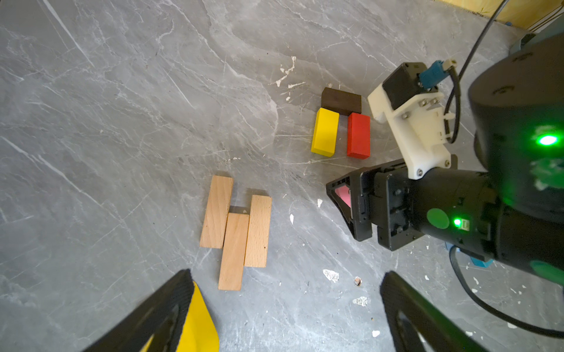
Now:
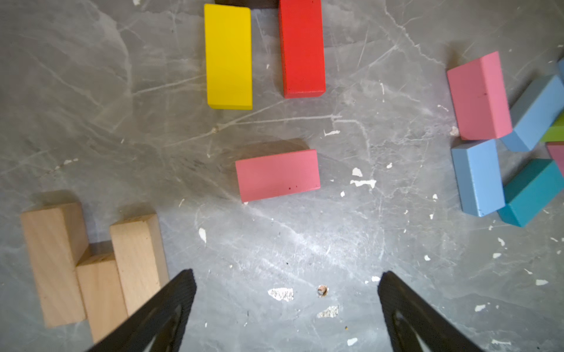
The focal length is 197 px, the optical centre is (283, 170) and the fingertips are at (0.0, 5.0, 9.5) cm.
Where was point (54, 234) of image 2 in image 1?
[225, 191]
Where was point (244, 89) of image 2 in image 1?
[332, 145]
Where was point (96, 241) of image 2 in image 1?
[233, 205]
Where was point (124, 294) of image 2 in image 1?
[248, 238]
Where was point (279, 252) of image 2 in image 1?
[333, 244]
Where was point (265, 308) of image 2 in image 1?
[320, 283]
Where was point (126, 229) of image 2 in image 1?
[260, 199]
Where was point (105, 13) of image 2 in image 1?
[273, 100]
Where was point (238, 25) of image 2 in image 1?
[333, 118]
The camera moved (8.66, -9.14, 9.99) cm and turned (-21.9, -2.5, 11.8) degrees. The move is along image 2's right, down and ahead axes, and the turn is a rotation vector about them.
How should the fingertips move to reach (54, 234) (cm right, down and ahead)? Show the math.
Same point in image 1: (225, 191)
Lens distortion: small
Corrected for the turn = (225, 191) rotated by (21.9, 2.5, -11.8) degrees = (231, 126)
Parallax in x = 231 - 54 = 177 px
Pixels from centre = 231 - 283 = -52 px
Depth = (focal length * move right - pixels from centre * move ahead) / parallax = (197 * 8.66 - (-52) * 9.99) / 177 = (1706.02 - (-519.48)) / 177 = 2225.5 / 177 = 12.6 cm
Right of the camera: about -14.7 cm
Down from the camera: about 3.9 cm
From the fingertips = (right, down, depth) - fingertips = (-14.7, 3.9, 12.6) - (0.0, 5.0, 9.5) = (-14.7, -1.1, 3.1) cm
Between the fingers? no
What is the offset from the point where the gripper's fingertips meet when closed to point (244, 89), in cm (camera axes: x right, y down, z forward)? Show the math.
Same point in image 1: (332, 145)
Lens distortion: small
Corrected for the turn = (332, 145) rotated by (21.9, 2.5, -11.8) degrees = (333, 47)
Parallax in x = 333 - 244 = 89 px
Pixels from centre = 333 - 283 = 50 px
Depth = (focal length * move right - pixels from centre * move ahead) / parallax = (197 * 8.66 - 50 * 9.99) / 89 = (1706.02 - 499.5) / 89 = 1206.52 / 89 = 13.6 cm
Right of the camera: about -2.7 cm
Down from the camera: about -5.2 cm
From the fingertips = (right, down, depth) - fingertips = (-2.7, -5.2, 13.6) - (0.0, 5.0, 9.5) = (-2.7, -10.2, 4.1) cm
Between the fingers? no
